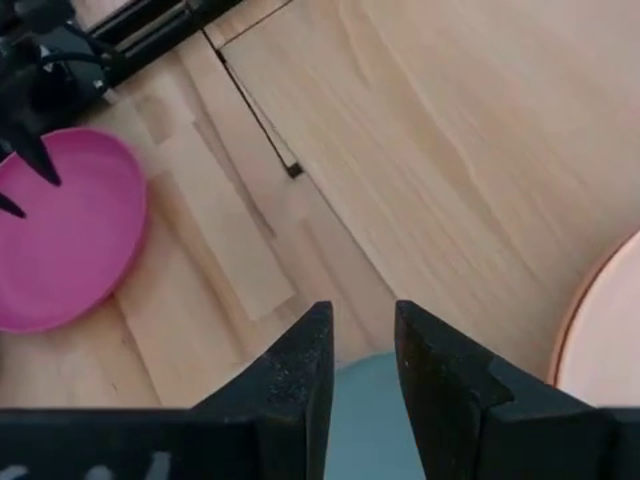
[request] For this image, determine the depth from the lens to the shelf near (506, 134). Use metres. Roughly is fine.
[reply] 0.20
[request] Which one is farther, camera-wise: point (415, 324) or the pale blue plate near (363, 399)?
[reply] pale blue plate near (363, 399)
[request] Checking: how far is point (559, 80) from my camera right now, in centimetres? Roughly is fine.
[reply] 20
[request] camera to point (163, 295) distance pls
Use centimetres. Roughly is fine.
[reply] 38
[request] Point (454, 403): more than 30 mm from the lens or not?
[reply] yes
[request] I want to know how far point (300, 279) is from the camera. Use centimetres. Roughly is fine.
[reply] 35
